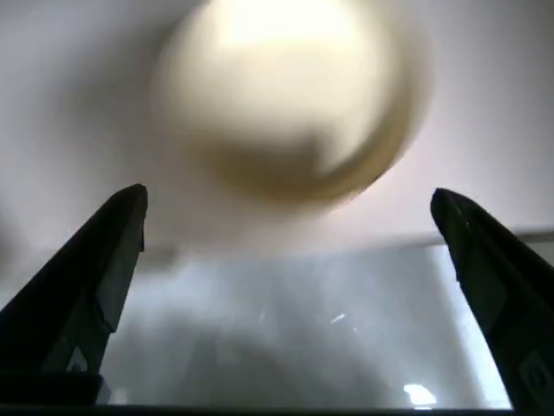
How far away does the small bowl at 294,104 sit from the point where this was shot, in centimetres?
20.4 cm or so.
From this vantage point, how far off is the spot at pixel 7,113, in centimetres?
I'd say 21.5 cm.
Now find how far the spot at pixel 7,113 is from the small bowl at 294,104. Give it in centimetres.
They're about 16.7 cm apart.
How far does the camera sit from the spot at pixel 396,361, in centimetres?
Estimated at 58.1 cm.
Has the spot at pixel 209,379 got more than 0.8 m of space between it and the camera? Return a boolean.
false
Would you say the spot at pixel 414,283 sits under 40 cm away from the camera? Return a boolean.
false
